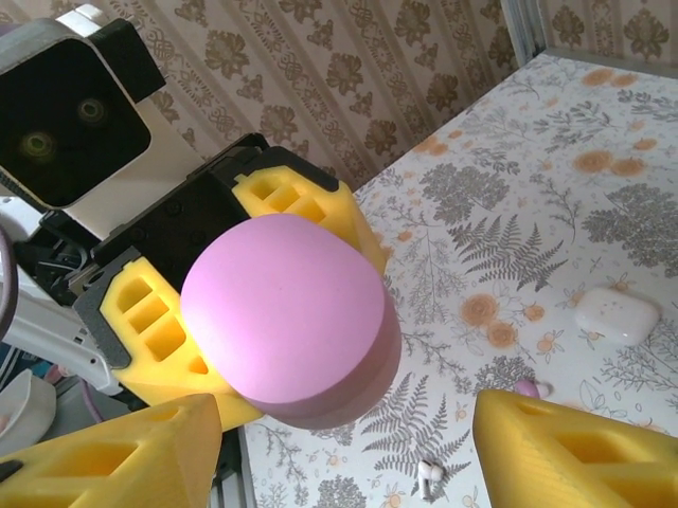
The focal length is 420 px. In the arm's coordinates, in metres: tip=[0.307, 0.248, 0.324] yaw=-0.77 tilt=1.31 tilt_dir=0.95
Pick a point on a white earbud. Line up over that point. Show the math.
White earbud: pixel (429, 471)
Where the gripper would land: (347, 411)
Error right in the picture: about -0.078 m (measured parallel to the ground, though from here the point appears right of the landing spot)
Error up in the picture: about 0.094 m (measured parallel to the ground, though from here the point appears below the landing spot)
Picture right, in the arm's axes = (cos(yaw), sin(yaw)) = (cos(-0.77), sin(-0.77)) = (0.718, -0.696)
Picture up, in the arm's axes = (-sin(yaw), cos(yaw)) = (0.696, 0.718)
Move = error right * picture right + error up * picture up = -0.078 * (0.718, -0.696) + 0.094 * (0.696, 0.718) = (0.009, 0.122) m
New position = tip + move = (0.307, 0.248) + (0.009, 0.122) = (0.316, 0.370) m
Distance to move = sqrt(0.009^2 + 0.122^2) = 0.122 m
Lined up before the move (within 0.02 m)? 0.122 >= 0.02, so no
